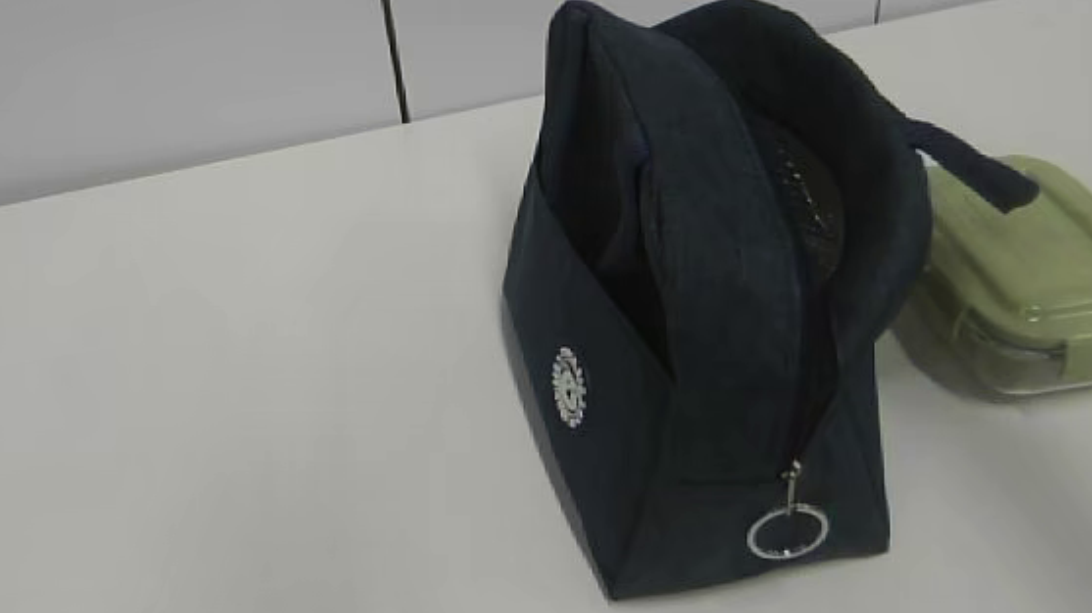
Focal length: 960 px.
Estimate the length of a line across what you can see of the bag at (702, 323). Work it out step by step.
Actual size ≈ 20.9 cm
Edge pixels: (597, 574), (822, 39)
Size in pixels = √((822 − 597)² + (574 − 39)²) = 580 px
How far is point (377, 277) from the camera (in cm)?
51.3
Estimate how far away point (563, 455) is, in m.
0.383
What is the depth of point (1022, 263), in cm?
39.7
